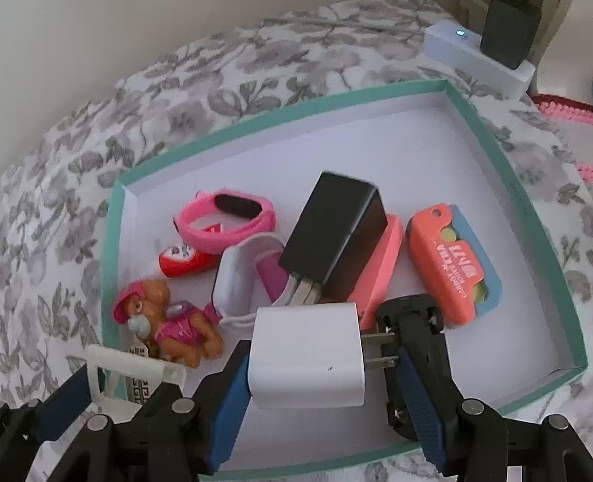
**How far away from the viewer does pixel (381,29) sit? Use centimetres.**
29.3 cm

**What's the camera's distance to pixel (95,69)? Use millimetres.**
380 mm

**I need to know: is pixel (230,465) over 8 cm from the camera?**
Yes

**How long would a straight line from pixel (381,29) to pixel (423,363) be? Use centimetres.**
36.2 cm

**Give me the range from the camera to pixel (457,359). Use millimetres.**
149 mm

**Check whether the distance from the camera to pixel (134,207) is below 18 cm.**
No

